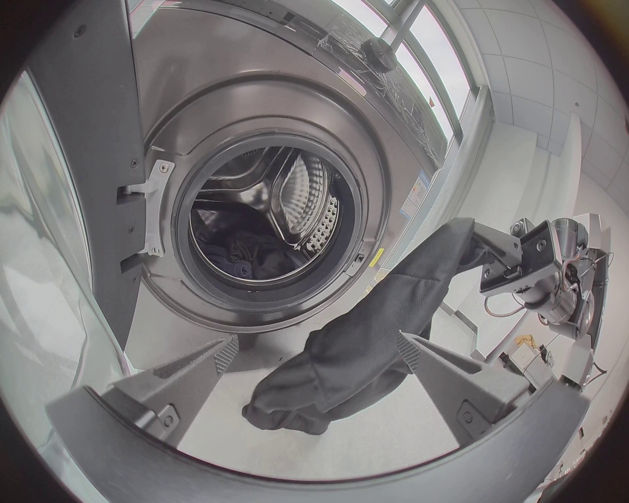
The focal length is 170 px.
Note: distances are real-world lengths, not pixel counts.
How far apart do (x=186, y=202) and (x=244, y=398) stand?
0.52 m

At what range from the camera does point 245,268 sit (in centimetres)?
40.7

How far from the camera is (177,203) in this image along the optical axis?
0.562 ft

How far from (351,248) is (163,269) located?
13.31 inches

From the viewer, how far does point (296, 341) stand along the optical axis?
45.8 centimetres

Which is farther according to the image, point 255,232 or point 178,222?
point 255,232

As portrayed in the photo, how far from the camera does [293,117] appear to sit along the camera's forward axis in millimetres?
181

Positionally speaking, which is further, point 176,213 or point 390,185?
point 390,185

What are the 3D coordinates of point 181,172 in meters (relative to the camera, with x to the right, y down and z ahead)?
(-0.158, -0.093, 0.158)

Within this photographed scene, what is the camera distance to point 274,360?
0.47 meters

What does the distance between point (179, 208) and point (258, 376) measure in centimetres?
53.0

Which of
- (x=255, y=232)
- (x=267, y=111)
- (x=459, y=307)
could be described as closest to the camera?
(x=267, y=111)

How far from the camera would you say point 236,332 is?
32.6cm

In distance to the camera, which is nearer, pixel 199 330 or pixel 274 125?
pixel 274 125

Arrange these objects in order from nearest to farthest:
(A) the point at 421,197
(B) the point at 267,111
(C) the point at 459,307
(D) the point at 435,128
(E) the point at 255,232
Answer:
(B) the point at 267,111
(D) the point at 435,128
(A) the point at 421,197
(E) the point at 255,232
(C) the point at 459,307

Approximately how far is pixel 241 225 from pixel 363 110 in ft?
1.38

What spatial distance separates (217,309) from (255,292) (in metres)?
0.09

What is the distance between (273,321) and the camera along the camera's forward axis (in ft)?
1.20

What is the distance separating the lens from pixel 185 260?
0.687 ft

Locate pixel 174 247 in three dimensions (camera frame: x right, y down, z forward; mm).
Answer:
(-195, -5, 195)

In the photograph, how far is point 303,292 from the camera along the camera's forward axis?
14.31 inches

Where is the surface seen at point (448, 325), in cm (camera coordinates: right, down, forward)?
(146.0, 82.0, 147.0)

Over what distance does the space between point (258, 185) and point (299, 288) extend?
0.31m
